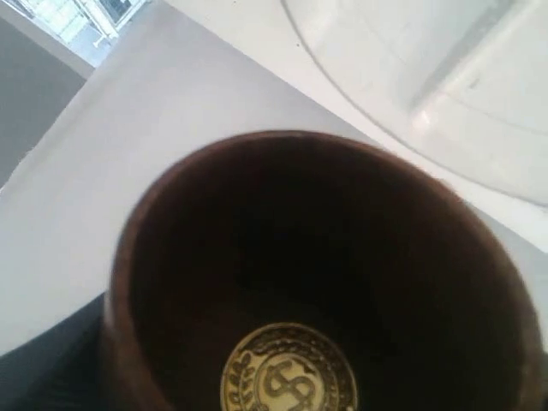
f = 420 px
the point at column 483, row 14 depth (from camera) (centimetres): 25.2
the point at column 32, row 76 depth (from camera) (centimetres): 92.0
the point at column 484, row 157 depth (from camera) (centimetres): 39.3
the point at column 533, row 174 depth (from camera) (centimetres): 36.9
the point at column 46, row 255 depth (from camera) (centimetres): 57.1
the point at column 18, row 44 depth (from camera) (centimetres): 91.8
